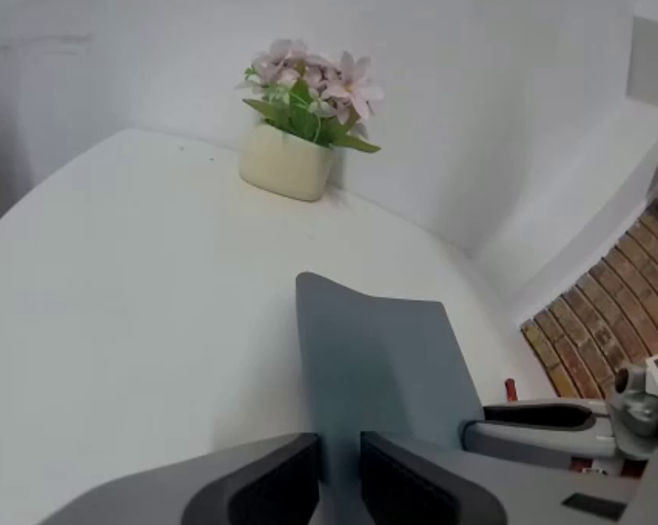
How far is it from point [467, 196] over to the folder at [376, 359]? I need it in centimetres. A rough figure will do. Around 52 cm
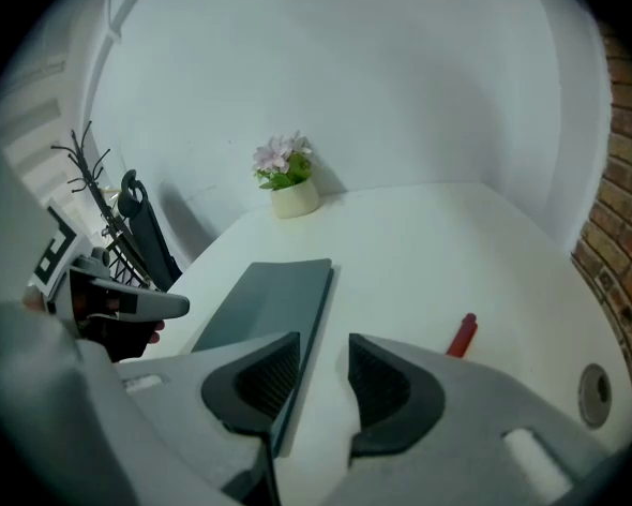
How far is it from the pen at [462, 333] over to the notebook at [264, 299]? I need it in centimetres. A rough figure will do. Around 22 cm
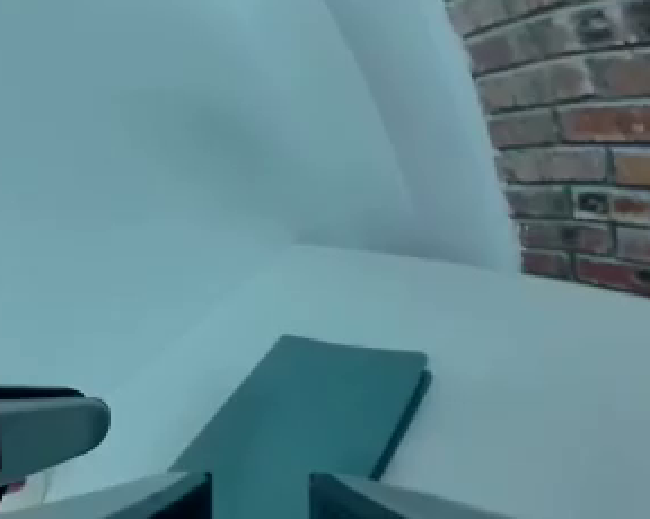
How far is it from point [287, 138] over to the notebook at [317, 400]? I need it in centimetres. A rough figure will do. Around 40 cm
